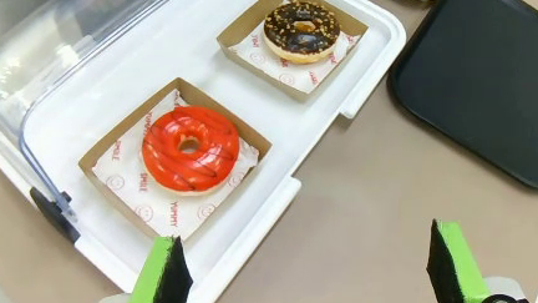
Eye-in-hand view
The range from the camera to the black tray at x=488, y=71 is 23.2 inches.
A grasp on the chocolate donut at x=300, y=29 requires a jaw opening of about 3.6 inches.
The distance between the lens and the chocolate donut at x=300, y=29 is 21.5 inches.
